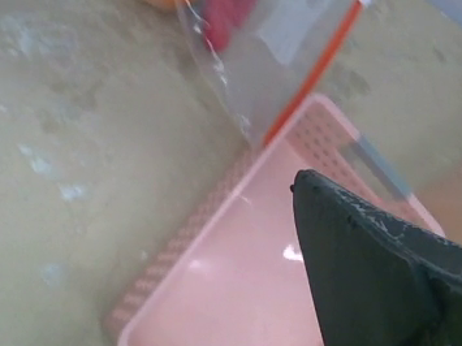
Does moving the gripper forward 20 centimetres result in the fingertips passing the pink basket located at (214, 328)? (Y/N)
Y.
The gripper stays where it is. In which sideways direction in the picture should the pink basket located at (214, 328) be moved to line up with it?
left
